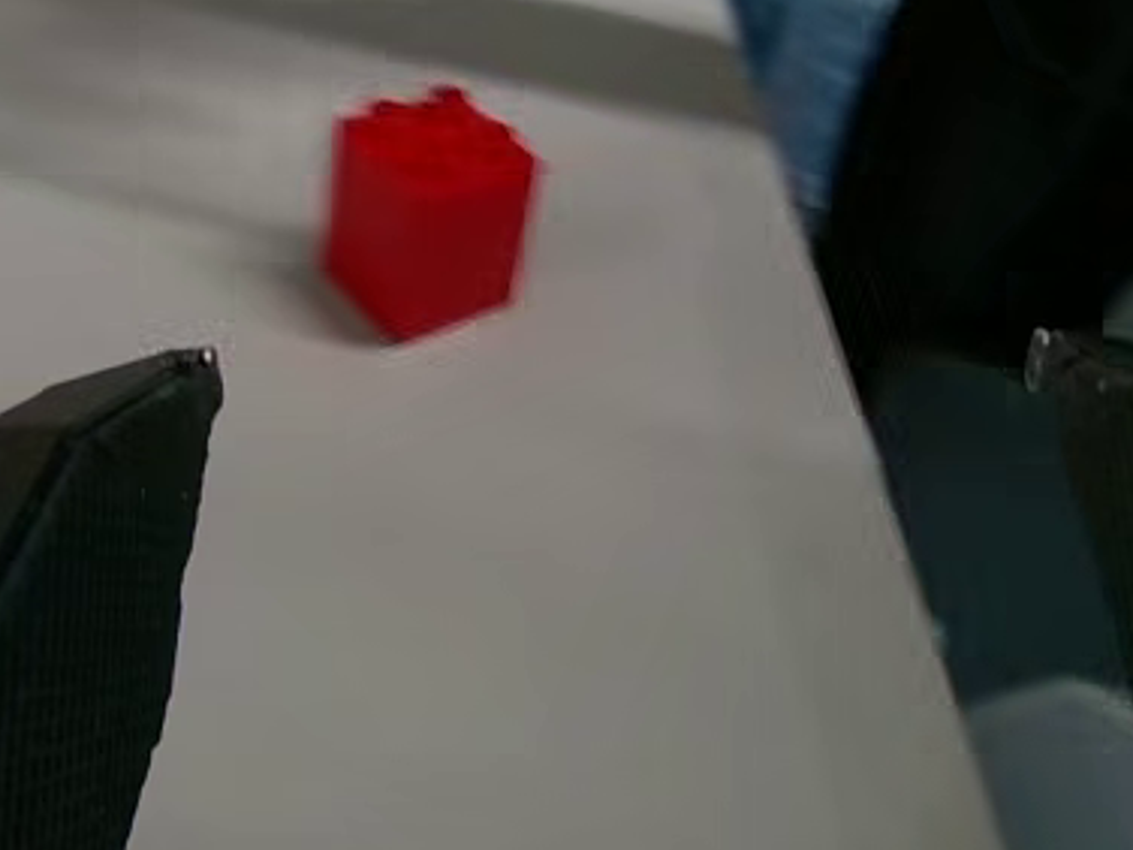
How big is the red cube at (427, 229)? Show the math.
True span ≈ 5.3 cm
Edge pixels: (416, 339), (443, 84)
Span in the image = √((443 − 416)² + (339 − 84)²) = 256 px
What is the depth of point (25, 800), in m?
0.065
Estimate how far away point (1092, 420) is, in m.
0.093
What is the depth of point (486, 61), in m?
0.350
